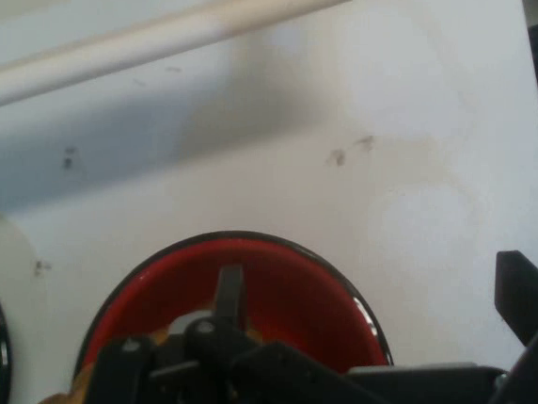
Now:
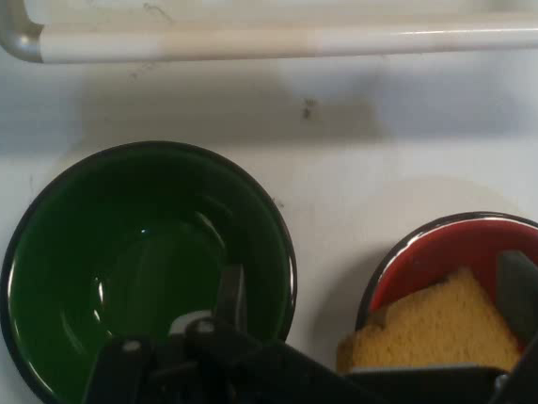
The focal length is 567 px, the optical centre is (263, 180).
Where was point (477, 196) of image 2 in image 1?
[254, 207]
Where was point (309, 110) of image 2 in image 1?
[70, 158]
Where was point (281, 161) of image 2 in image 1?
[45, 219]
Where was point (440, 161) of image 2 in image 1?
[212, 178]
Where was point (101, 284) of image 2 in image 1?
out of view
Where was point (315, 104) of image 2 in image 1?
[75, 150]
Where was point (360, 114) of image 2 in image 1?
[123, 148]
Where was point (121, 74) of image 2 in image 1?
out of view
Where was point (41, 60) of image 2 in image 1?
out of view
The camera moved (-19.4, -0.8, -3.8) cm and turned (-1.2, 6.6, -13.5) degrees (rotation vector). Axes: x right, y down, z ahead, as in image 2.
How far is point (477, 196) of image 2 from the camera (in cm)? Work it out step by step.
In image 1: (254, 207)
Lens distortion: small
Without the rotation = (254, 207) rotated by (1.2, -6.6, 13.5) degrees = (184, 185)
Disparity in x = 184 - 477 = -293 px
Pixels from centre = 184 - 263 = -79 px
Depth = (focal length * move right - pixels from centre * move ahead) / disparity = (567 * (-19.4) - (-79) * (-3.8)) / (-293) = (-10999.8 - 300.2) / (-293) = -11300 / (-293) = 38.6 cm
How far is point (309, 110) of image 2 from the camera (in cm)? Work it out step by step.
In image 1: (70, 158)
Lens distortion: small
Without the rotation = (70, 158) rotated by (1.2, -6.6, 13.5) degrees = (7, 90)
Disparity in x = 7 - 309 = -302 px
Pixels from centre = 7 - 263 = -256 px
Depth = (focal length * move right - pixels from centre * move ahead) / disparity = (567 * (-19.4) - (-256) * (-3.8)) / (-302) = (-10999.8 - 972.8) / (-302) = -11972.6 / (-302) = 39.6 cm
